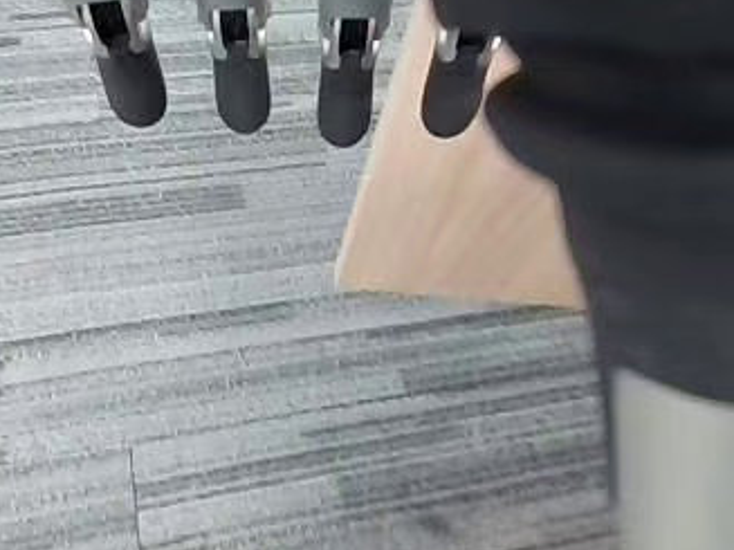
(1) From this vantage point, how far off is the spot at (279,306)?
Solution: 464 millimeters
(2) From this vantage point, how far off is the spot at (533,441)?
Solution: 459 millimeters
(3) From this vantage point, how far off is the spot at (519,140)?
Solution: 67 millimeters
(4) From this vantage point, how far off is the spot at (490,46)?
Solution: 149 millimeters
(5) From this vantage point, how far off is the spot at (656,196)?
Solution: 60 millimeters
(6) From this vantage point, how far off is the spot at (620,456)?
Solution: 79 millimeters
